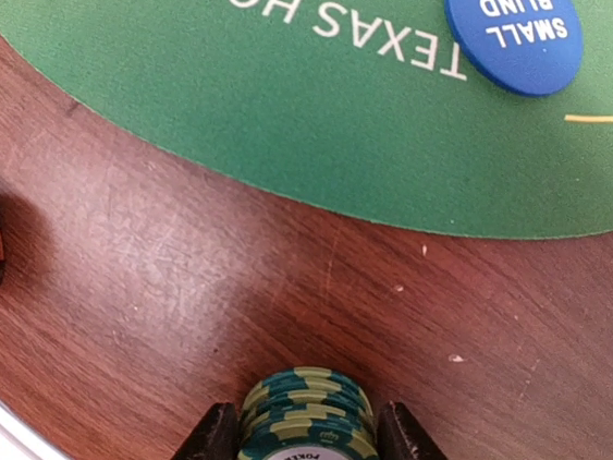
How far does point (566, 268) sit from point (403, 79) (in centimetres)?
7.8

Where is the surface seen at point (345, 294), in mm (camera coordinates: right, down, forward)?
(10, 17, 97)

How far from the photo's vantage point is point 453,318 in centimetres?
9.8

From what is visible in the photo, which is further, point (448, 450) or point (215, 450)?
point (448, 450)

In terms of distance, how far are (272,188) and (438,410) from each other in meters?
0.085

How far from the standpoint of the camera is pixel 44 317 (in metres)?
0.098

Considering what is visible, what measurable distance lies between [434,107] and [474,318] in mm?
61

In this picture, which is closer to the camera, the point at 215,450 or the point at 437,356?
the point at 215,450

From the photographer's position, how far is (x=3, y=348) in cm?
9.9

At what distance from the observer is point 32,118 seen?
0.089 metres

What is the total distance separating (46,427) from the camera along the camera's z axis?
4.07 inches

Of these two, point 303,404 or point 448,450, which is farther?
point 448,450

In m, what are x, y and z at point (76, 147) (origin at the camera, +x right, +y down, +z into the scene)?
(-0.067, -0.024, 0.091)

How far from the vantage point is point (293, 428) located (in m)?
0.072

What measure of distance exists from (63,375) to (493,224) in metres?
0.144

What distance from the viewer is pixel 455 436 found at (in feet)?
0.342

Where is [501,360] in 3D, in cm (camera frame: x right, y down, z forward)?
(6.1, 4.1, 10.1)

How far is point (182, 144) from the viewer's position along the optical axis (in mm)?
89

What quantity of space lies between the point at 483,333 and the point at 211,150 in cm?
9.3

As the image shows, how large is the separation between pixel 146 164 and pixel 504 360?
0.398 ft

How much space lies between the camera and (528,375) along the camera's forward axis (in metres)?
0.102
